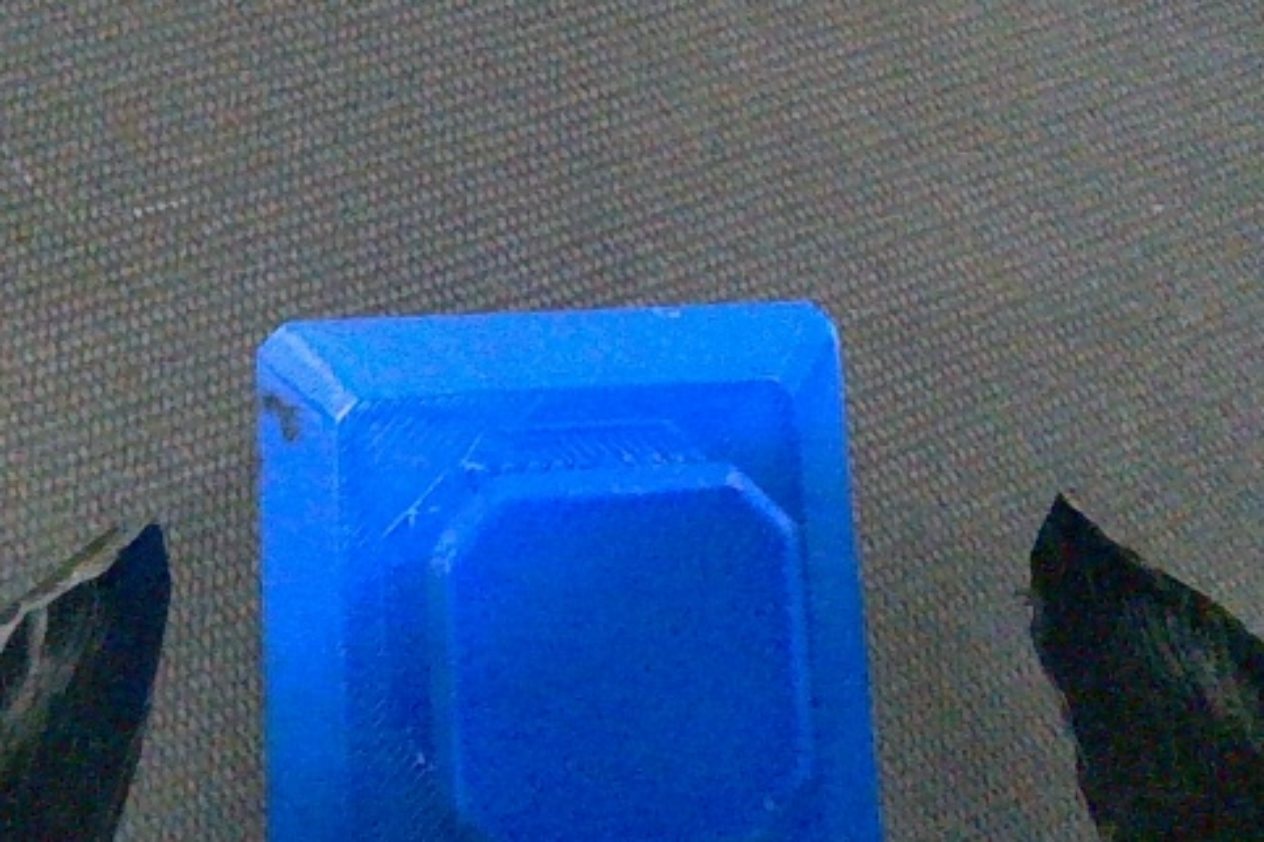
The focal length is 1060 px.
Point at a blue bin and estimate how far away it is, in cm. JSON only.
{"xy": [572, 704], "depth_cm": 7.4}
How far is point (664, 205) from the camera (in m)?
0.154
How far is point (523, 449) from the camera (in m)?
0.081
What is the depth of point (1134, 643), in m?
0.087
